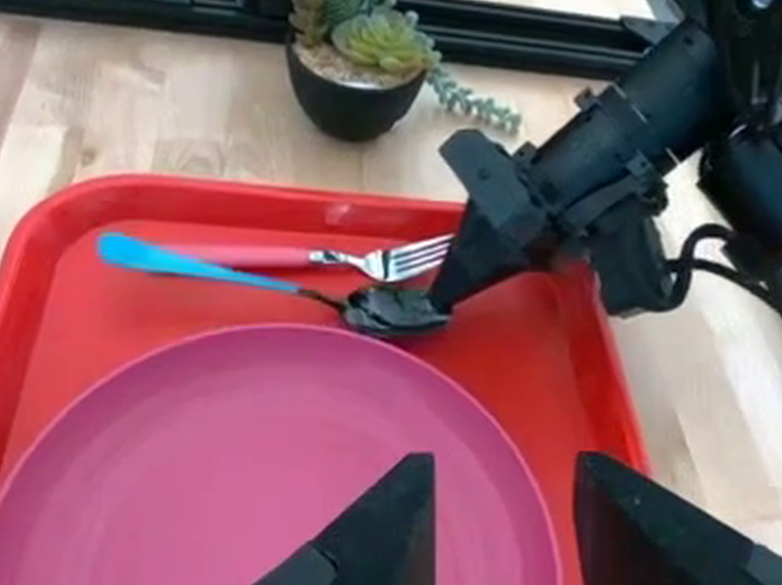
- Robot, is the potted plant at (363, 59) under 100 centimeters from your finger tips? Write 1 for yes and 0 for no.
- 1
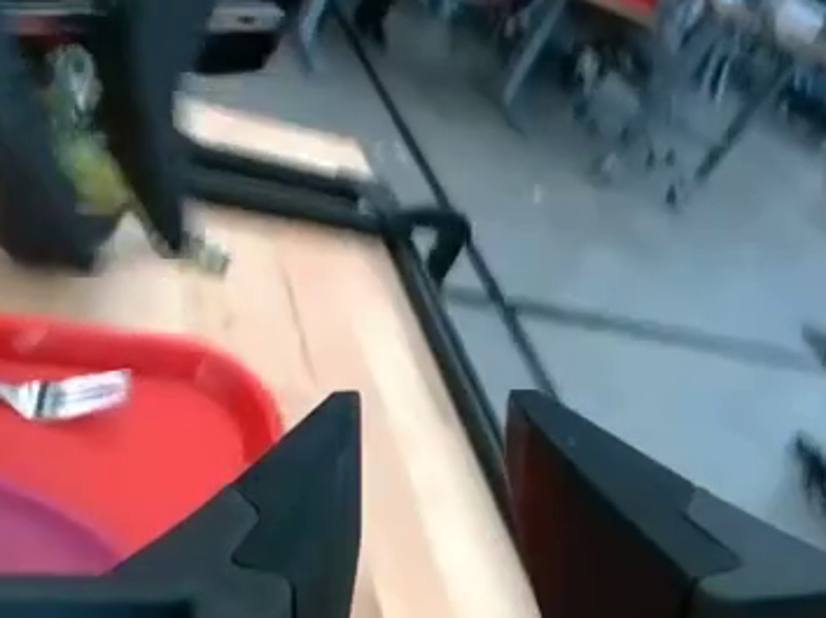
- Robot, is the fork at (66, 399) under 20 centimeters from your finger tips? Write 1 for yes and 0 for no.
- 0
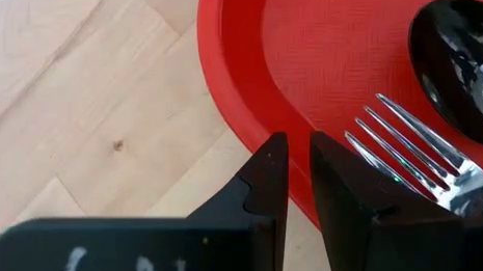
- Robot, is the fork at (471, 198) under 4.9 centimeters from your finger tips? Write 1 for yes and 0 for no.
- 0
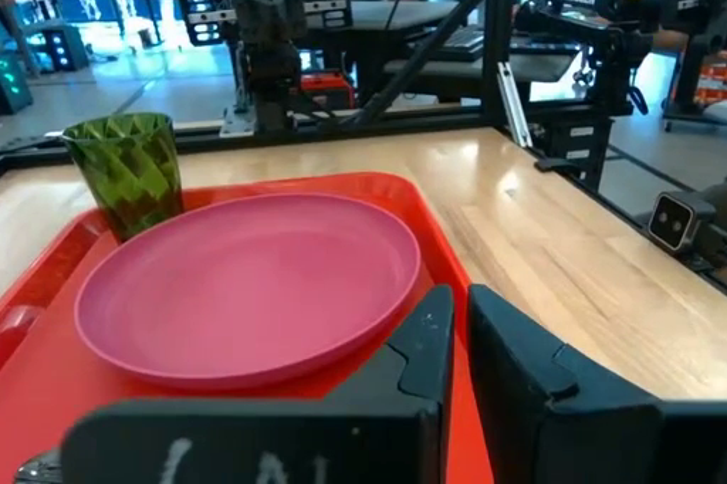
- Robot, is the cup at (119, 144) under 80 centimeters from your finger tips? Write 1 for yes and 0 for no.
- 1
